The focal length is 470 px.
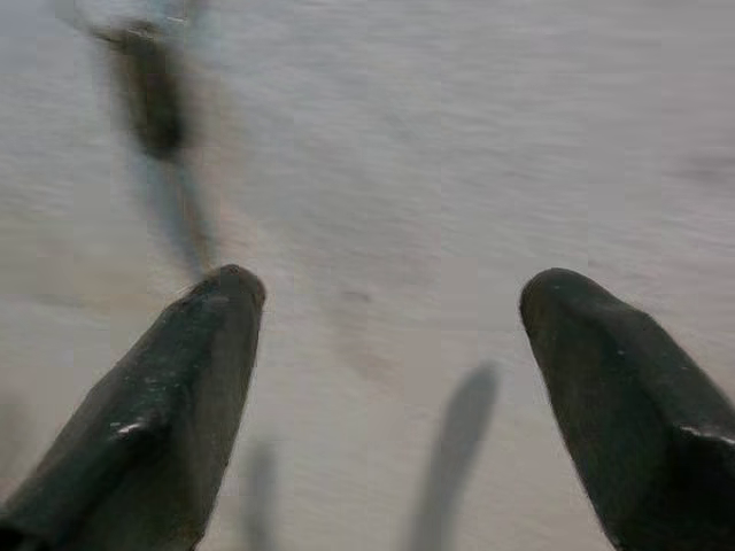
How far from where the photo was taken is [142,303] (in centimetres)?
15.9

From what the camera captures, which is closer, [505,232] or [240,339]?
[240,339]

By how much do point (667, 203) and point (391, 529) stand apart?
0.501ft

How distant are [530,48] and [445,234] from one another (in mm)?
50

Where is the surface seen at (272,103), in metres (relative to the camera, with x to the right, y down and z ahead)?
(-0.024, -0.044, 0.123)

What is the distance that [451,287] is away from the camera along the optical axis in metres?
0.137

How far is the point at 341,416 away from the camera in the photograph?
166 millimetres

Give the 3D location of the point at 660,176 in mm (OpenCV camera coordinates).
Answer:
(68, -22, 107)

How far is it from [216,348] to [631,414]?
61 mm

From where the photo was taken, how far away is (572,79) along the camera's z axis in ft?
0.333

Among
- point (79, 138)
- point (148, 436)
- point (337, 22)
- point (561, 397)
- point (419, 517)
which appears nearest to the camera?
point (148, 436)

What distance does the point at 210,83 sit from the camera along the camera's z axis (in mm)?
123

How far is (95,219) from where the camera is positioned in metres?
0.153

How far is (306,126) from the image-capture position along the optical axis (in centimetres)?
12.4

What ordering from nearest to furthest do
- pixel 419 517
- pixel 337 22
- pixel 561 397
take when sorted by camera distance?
pixel 561 397 < pixel 337 22 < pixel 419 517

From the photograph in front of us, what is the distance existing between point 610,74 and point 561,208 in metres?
0.032

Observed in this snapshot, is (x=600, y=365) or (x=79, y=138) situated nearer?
(x=600, y=365)

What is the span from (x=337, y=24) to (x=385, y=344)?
3.71 inches

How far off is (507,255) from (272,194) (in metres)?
0.069

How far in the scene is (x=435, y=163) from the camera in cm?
12.0

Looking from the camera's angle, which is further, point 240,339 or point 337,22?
point 337,22

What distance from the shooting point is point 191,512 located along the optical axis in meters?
0.066

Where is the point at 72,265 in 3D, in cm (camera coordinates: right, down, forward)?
(-10.0, -0.2, 16.0)
